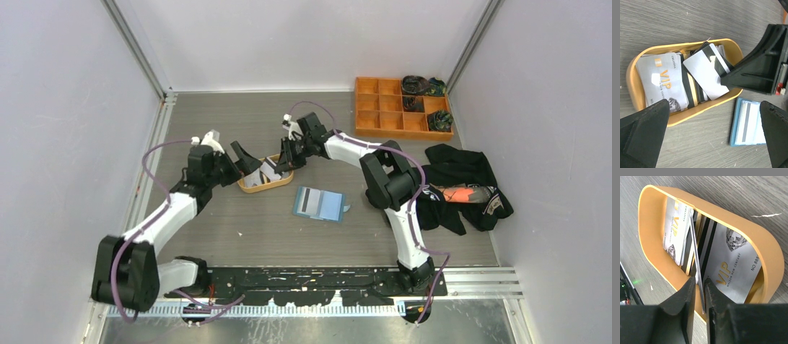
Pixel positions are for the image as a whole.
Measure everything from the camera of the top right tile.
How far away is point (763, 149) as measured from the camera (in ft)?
1.271

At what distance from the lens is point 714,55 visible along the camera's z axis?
0.225 metres

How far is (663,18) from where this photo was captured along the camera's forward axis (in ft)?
0.766

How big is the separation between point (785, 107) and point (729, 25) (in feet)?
1.054

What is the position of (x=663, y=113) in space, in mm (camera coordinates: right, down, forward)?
(-35, 26, 136)

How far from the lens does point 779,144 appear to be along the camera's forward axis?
9.8 cm

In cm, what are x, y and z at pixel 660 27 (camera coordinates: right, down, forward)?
(-6.4, -8.4, 23.1)

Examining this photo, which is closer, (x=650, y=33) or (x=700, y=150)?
(x=650, y=33)

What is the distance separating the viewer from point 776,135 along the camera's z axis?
0.336ft

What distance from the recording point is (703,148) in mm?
279

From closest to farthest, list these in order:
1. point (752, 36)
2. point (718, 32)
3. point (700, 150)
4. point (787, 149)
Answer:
point (787, 149) < point (700, 150) < point (718, 32) < point (752, 36)

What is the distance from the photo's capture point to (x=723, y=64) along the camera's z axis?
232mm

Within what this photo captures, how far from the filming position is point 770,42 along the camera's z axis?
0.654ft

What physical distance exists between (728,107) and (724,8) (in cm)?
20.3

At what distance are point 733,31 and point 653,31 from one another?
16.8 cm

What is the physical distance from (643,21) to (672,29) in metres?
0.043

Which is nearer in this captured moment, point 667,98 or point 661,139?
point 661,139

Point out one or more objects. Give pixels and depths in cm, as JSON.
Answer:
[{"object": "white striped card", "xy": [705, 72], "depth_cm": 23.5}, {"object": "loose cards", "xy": [661, 82], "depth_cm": 21.7}]
